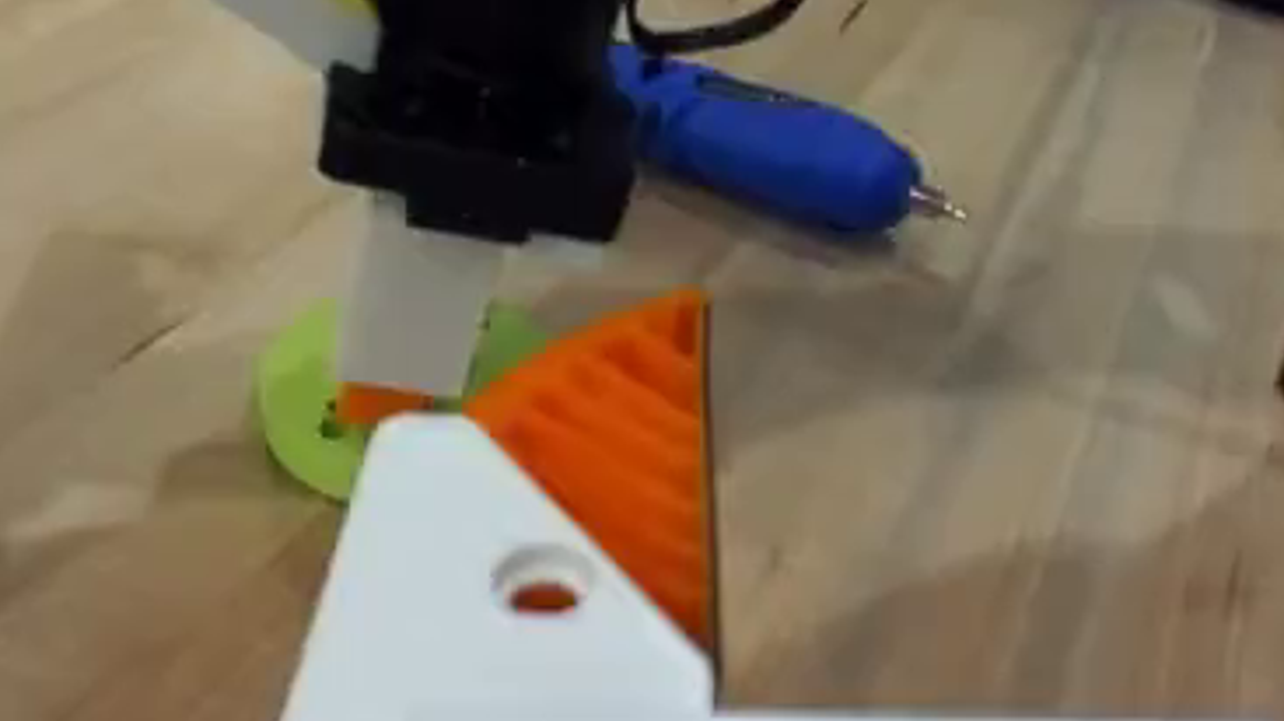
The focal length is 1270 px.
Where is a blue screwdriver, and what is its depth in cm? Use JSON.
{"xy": [771, 148], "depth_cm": 49.6}
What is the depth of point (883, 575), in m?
0.367
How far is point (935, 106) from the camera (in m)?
0.614
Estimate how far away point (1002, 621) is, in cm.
35.9
